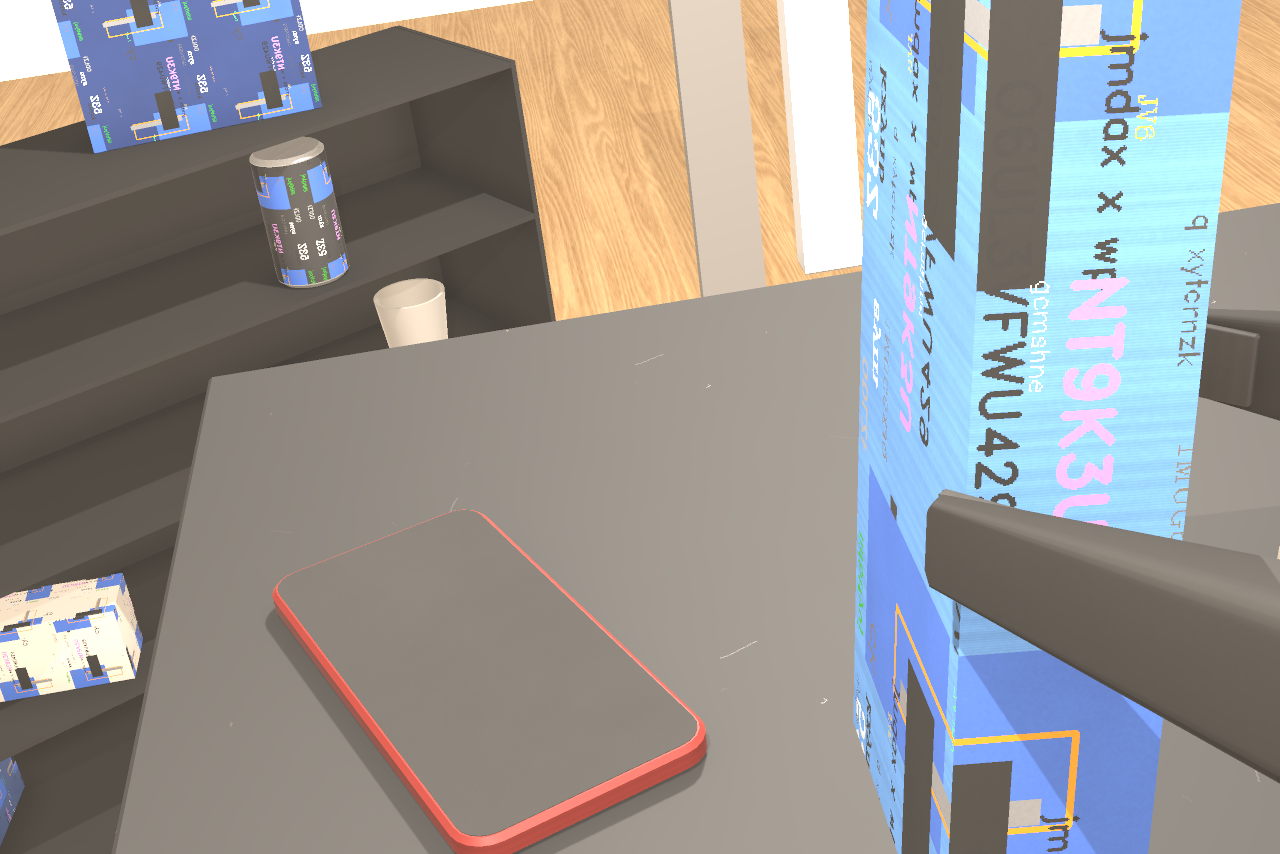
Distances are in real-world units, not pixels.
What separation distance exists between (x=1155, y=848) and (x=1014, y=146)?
9.21 inches

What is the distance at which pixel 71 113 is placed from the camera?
426.5 cm

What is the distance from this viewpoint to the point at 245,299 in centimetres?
154.8

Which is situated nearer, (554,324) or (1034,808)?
(1034,808)

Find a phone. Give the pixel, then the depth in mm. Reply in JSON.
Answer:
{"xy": [486, 683], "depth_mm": 490}

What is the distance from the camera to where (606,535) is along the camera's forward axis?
56.7cm

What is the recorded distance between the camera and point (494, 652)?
50.3cm

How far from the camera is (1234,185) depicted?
3020mm

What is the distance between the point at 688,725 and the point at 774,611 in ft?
0.218

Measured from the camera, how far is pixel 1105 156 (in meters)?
0.243

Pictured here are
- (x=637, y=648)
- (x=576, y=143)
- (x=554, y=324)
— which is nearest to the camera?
(x=637, y=648)

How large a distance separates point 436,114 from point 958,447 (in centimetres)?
152.0

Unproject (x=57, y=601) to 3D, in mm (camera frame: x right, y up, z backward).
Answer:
(-525, -157, -1559)

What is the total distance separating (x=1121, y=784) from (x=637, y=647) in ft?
0.773

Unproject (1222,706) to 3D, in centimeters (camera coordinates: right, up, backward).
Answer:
(7.8, -3.7, -23.0)

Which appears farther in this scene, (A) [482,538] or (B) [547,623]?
(A) [482,538]

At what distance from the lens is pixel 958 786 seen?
0.287m

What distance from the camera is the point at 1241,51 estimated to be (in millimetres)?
3634
